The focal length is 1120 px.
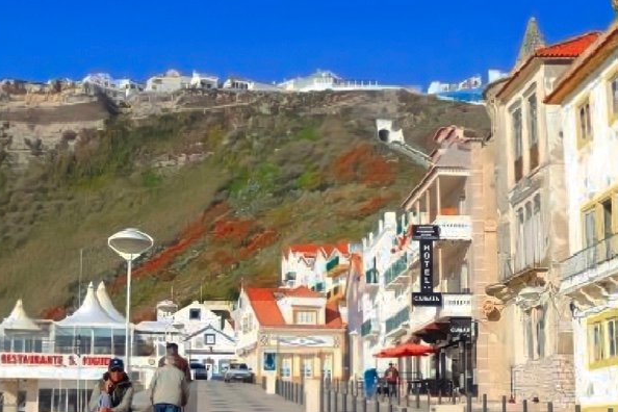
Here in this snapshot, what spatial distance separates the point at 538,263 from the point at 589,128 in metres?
5.17

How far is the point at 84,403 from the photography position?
5547 centimetres

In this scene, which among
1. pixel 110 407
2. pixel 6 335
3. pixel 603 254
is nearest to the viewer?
pixel 110 407

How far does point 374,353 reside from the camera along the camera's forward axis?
60054mm

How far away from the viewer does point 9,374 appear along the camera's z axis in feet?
177

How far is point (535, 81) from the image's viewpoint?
36.3 m

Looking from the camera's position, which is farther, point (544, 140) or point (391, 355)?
point (391, 355)

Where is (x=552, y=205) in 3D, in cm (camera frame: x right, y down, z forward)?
(747, -2, 3429)

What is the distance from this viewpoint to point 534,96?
36.6 metres

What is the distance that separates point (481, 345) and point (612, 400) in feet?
36.2

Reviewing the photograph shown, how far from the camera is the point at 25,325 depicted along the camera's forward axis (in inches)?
2413

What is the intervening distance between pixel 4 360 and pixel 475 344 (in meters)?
24.2

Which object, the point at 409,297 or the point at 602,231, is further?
the point at 409,297

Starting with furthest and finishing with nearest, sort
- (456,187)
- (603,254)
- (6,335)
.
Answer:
(6,335) > (456,187) > (603,254)

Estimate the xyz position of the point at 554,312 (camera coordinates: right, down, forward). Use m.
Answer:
(7.62, 3.32, 34.87)

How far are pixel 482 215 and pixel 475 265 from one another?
197 cm

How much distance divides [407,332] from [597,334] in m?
20.5

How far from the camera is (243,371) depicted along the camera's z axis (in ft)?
232

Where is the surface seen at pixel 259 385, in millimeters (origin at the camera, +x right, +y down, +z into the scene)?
(-2879, 10420, 64775)

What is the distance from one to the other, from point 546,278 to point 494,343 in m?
6.57

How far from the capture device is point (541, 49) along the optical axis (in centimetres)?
3607

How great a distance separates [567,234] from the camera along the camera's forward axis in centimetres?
3402
